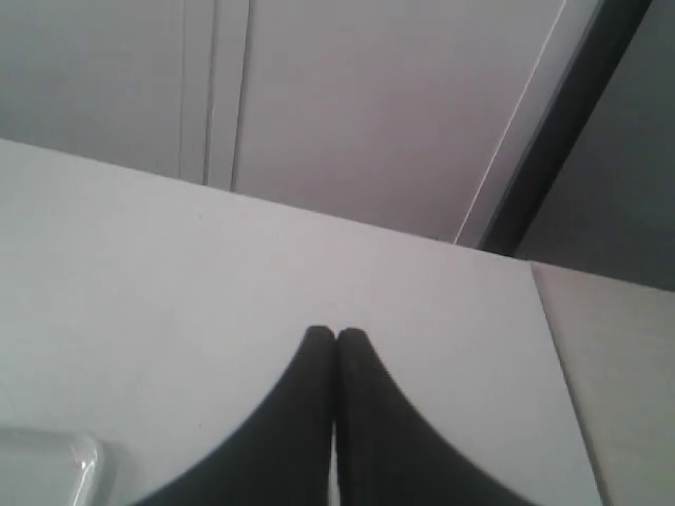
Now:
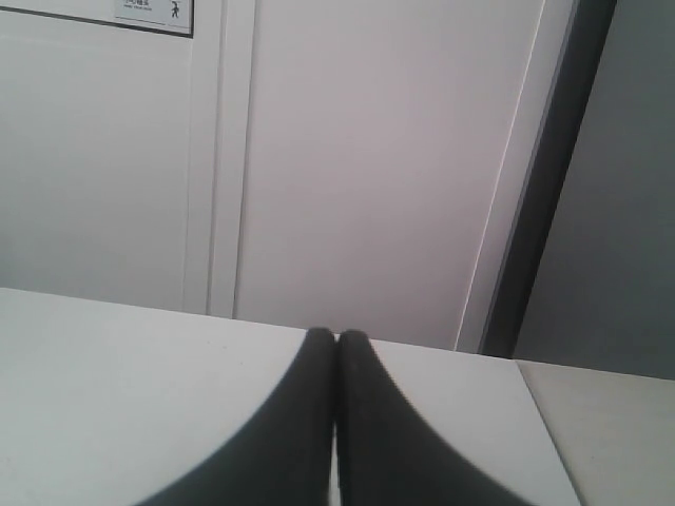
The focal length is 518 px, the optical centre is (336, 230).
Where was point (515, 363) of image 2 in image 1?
[529, 265]
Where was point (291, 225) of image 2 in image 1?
[297, 90]
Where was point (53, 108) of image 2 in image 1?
out of view
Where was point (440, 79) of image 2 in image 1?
out of view
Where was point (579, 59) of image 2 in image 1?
out of view
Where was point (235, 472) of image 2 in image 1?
on the gripper
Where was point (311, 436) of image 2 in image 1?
on the gripper
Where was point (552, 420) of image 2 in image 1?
[561, 331]
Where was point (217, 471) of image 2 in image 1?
on the gripper
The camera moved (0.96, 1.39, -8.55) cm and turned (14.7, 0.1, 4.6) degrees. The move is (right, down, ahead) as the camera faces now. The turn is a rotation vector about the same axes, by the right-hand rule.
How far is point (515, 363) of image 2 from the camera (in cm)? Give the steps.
Same point in image 1: (529, 265)
Lens distortion: small
Corrected for the turn = (529, 265) rotated by (-14.7, -0.1, -4.6) degrees = (545, 387)
Shift in x = 545 - 515 = 30 px
Pixels from centre = 545 - 336 = 209 px
Depth = (focal length * move right - pixels from centre * move ahead) / shift = (518 * 0.96 - 209 * (-8.55)) / 30 = (497.28 - (-1786.95)) / 30 = 2284.23 / 30 = 76.1 cm
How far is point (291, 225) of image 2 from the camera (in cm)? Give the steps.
Same point in image 1: (297, 90)
Lens distortion: small
Corrected for the turn = (297, 90) rotated by (-14.7, -0.1, -4.6) degrees = (292, 229)
Shift in y = 229 - 225 = 4 px, too small to triangulate
Depth ~ 117.2 cm
